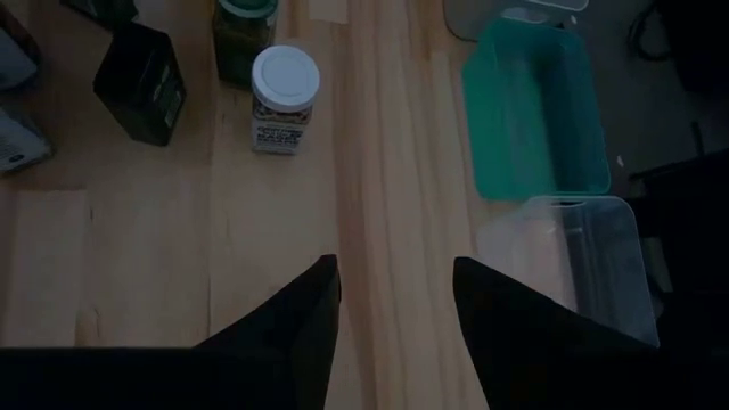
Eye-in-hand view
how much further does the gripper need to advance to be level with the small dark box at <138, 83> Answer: That'd be 15.8 cm.
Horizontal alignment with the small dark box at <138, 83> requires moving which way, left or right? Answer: Left.
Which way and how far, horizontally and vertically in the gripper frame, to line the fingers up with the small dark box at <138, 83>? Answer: It's 16.0 cm left and 4.6 cm up in the gripper's frame.
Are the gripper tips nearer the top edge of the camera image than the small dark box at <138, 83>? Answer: No.
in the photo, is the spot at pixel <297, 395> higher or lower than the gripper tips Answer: The spot at pixel <297, 395> is lower in the photo.
